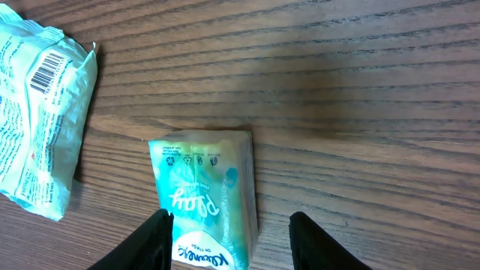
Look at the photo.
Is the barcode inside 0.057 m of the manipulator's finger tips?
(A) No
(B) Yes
A
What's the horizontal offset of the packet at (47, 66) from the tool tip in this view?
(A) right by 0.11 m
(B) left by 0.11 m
B
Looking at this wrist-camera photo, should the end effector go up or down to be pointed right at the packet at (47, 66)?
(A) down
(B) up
B
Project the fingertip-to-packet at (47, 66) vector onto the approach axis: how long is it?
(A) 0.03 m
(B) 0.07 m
B
